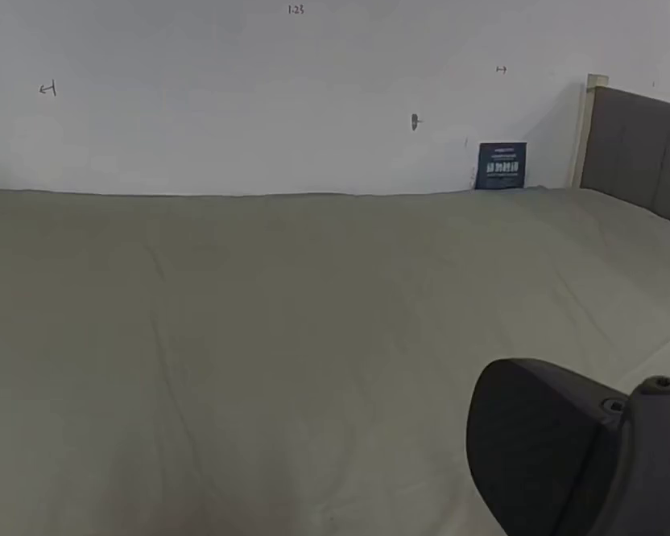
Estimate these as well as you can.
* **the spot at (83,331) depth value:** 22.2 in.
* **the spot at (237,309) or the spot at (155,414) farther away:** The spot at (237,309).
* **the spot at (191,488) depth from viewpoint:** 15.8 in.
